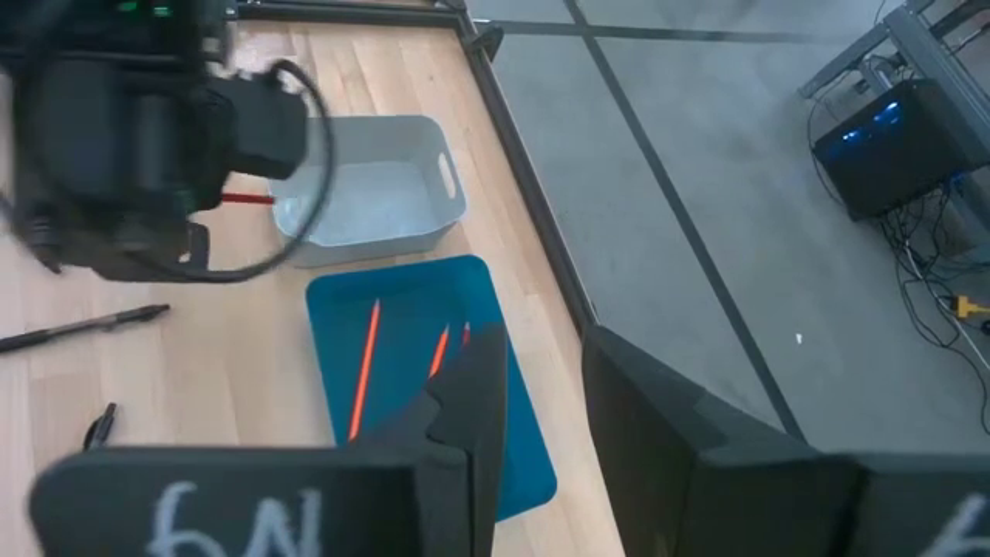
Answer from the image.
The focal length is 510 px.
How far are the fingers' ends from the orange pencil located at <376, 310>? 17.6 inches.
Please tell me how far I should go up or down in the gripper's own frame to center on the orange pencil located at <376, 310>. Down: 6.6 inches.
